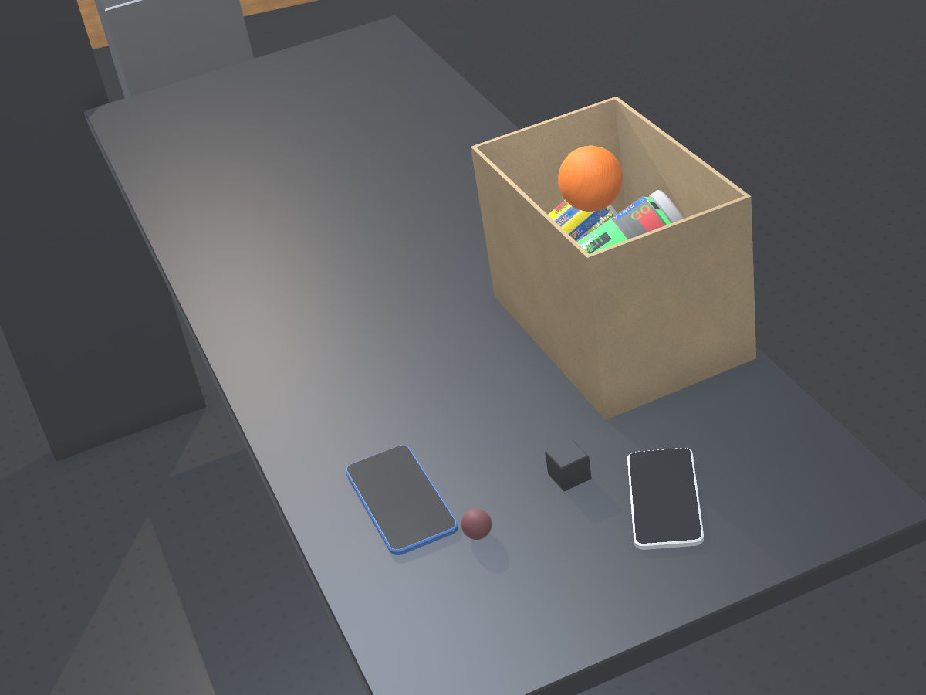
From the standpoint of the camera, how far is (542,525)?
1.52m

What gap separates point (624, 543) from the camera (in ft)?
4.86

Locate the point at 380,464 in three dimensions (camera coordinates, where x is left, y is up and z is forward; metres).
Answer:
(0.093, -0.131, 1.625)

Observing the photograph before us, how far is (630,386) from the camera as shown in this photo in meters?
1.63

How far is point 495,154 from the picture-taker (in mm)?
1760

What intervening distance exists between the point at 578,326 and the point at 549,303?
0.254 feet

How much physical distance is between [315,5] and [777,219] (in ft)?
6.46

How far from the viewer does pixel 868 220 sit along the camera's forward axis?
316.2cm

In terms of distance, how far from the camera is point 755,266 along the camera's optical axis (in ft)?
10.12

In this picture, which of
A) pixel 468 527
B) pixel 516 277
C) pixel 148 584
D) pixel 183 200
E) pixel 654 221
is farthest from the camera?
pixel 148 584

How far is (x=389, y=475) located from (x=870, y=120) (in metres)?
2.29

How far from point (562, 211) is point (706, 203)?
0.18 metres

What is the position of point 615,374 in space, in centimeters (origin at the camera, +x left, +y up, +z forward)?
(-17.0, -3.0, 161.5)

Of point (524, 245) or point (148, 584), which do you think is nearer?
point (524, 245)

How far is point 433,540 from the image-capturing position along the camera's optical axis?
152.0 cm

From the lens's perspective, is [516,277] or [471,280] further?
[471,280]

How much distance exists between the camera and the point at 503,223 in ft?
5.69

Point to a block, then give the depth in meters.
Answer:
(568, 465), 1.539 meters
